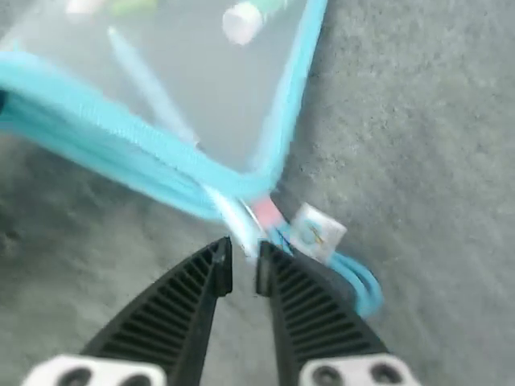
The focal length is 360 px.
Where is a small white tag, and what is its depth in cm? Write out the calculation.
Pixel: (317, 233)
Opposite edges: (293, 220), (335, 246)
Size in pixels = √((335 − 293)² + (246 − 220)²) = 49 px
Physical size ≈ 3.3 cm
Depth = focal length × physical size / size in pixels = 360 × 3.3 / 49 = 24.2 cm
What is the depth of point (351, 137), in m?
0.25
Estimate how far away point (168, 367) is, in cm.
7.7
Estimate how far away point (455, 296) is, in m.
0.25
